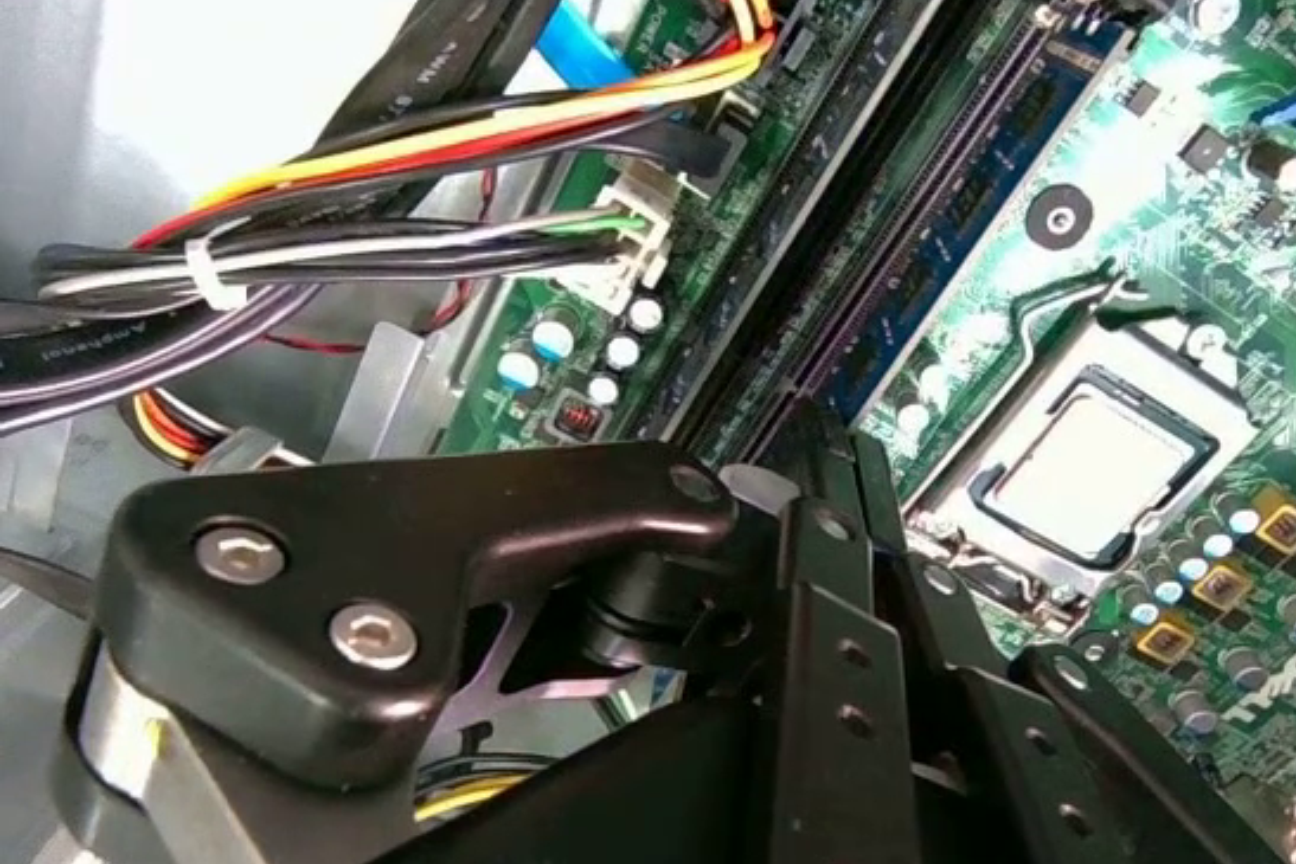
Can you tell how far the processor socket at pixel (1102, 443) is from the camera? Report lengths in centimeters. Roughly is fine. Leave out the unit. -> 19
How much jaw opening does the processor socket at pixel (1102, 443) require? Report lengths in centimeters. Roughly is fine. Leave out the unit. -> 6
